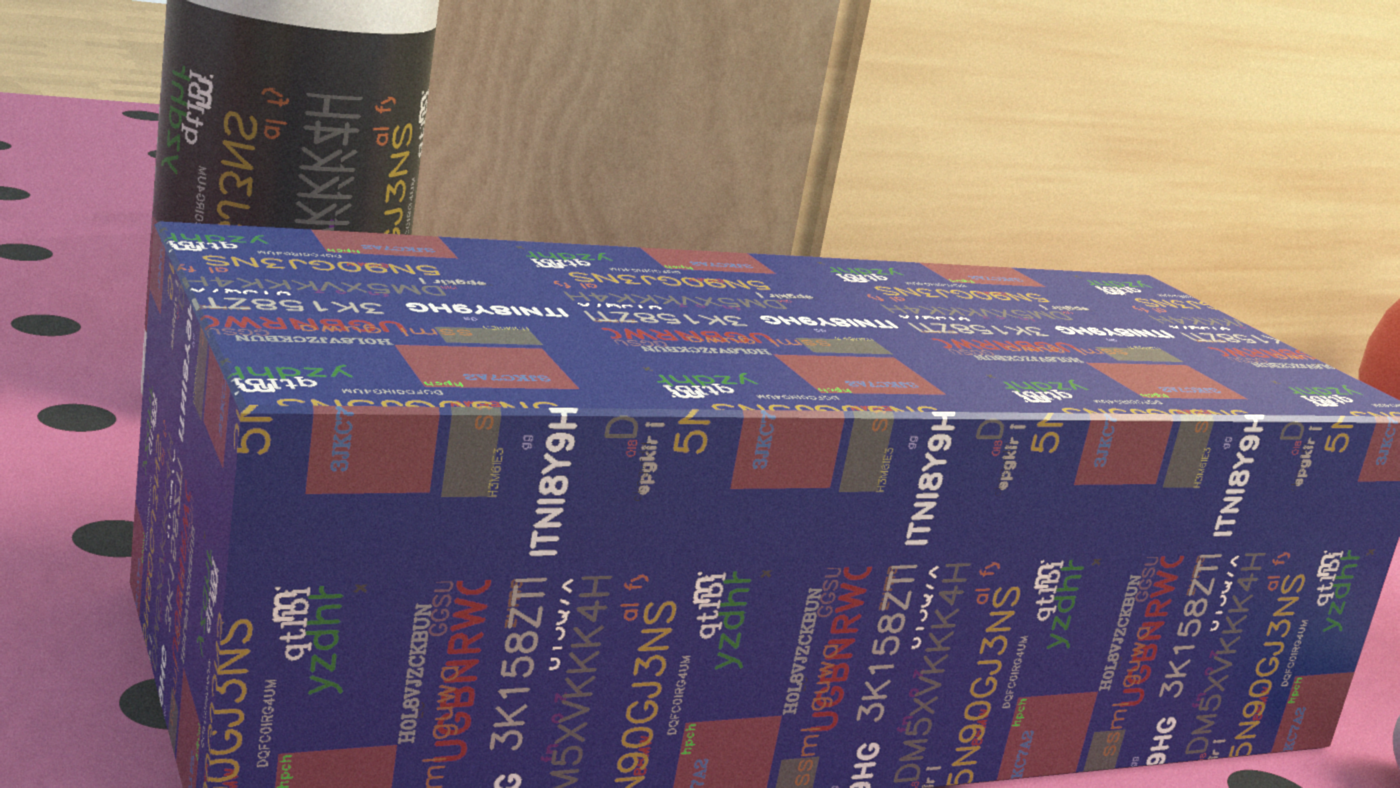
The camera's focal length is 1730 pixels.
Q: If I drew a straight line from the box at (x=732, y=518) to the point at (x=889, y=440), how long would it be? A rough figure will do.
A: 1 inch.
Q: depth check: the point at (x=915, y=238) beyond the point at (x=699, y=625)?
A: Yes.
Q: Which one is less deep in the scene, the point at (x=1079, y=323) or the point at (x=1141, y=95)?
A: The point at (x=1079, y=323).
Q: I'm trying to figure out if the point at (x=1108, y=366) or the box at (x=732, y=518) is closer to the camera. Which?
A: The box at (x=732, y=518).
